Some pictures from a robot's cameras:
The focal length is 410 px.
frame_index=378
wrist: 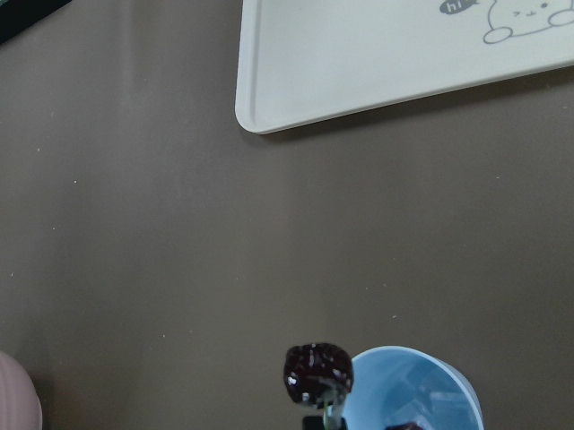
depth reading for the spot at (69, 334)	45.7 centimeters
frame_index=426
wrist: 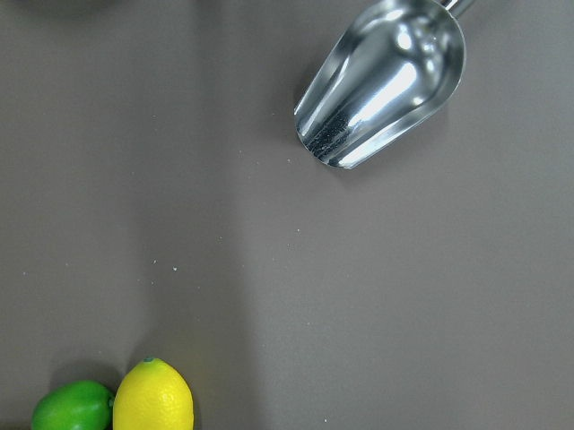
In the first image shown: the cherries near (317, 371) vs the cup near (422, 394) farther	the cup
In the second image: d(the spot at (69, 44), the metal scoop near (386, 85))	27.9 centimeters
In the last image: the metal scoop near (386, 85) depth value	34.0 centimeters
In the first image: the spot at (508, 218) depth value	27.0 centimeters
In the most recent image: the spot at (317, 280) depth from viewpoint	37.7 centimeters
